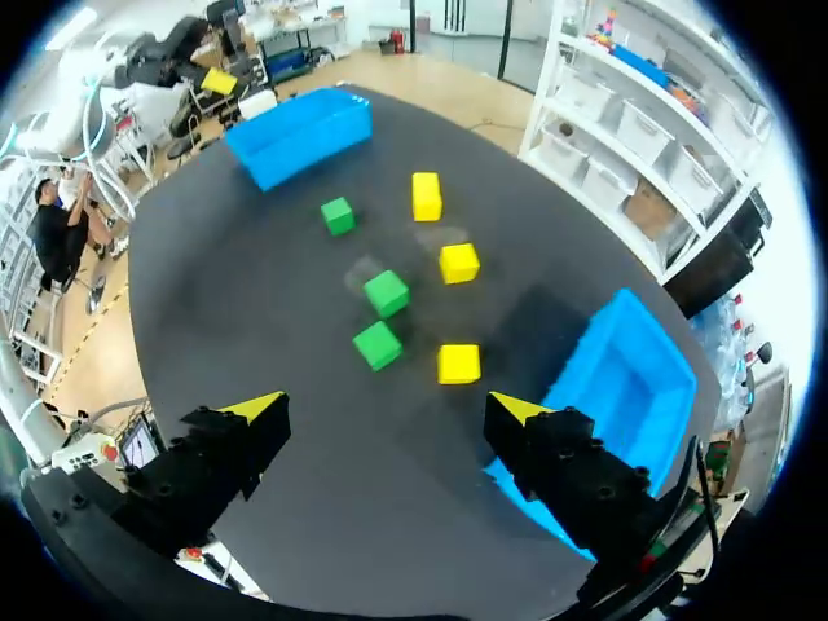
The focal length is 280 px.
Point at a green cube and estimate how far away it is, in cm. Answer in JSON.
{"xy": [378, 346], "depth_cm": 23.5}
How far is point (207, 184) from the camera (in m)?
0.406
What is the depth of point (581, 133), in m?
0.937
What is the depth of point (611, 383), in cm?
22.3
